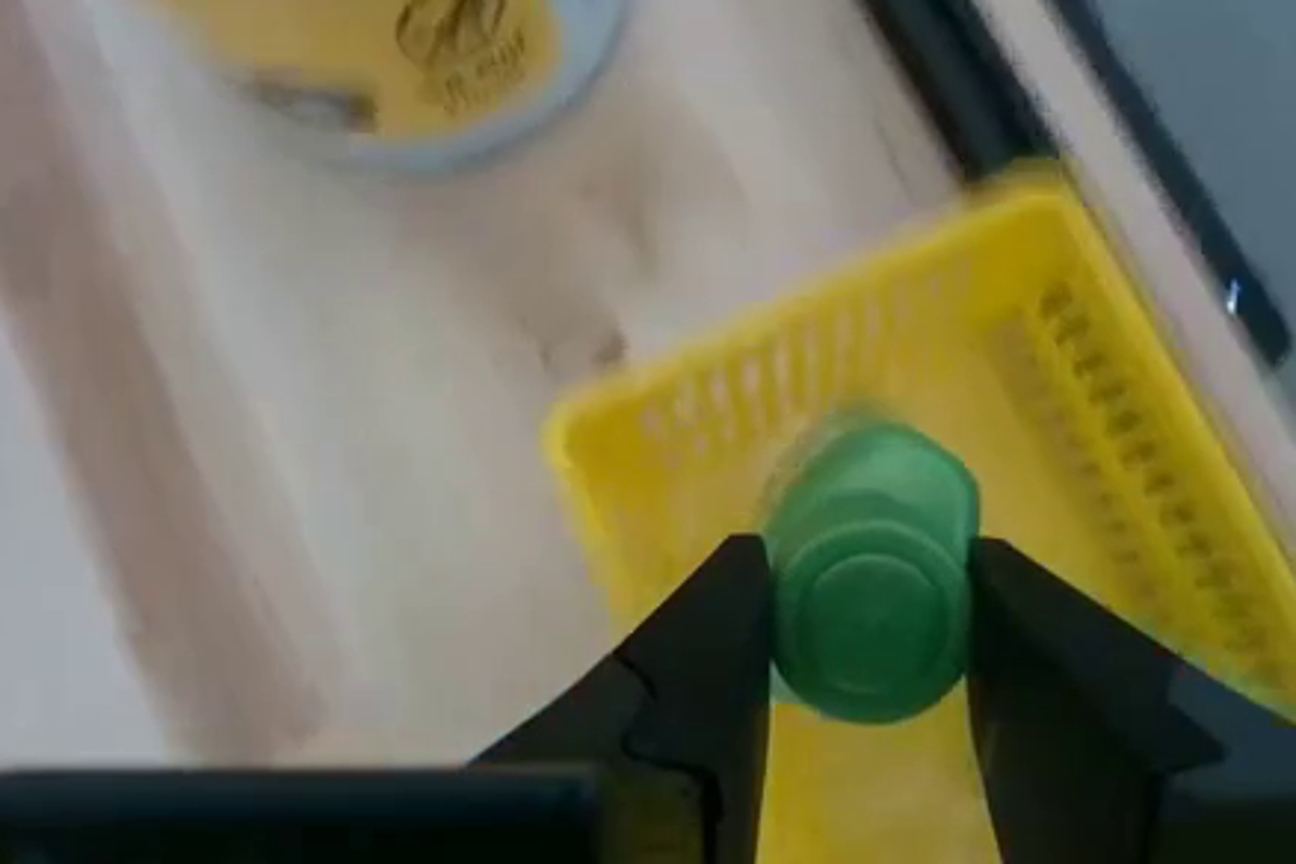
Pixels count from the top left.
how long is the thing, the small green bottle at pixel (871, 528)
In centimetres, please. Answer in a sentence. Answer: Physically, the small green bottle at pixel (871, 528) is about 3.4 cm in length.
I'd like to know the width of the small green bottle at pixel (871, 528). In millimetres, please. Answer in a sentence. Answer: In reality, the small green bottle at pixel (871, 528) is 19 mm wide.
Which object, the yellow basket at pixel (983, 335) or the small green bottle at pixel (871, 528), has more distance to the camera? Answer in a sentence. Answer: Of the pair the yellow basket at pixel (983, 335) and the small green bottle at pixel (871, 528), the one farther out is the yellow basket.
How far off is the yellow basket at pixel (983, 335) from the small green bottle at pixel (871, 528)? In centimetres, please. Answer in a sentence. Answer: The direct distance between the small green bottle at pixel (871, 528) and the yellow basket at pixel (983, 335) works out to 14.0 cm.
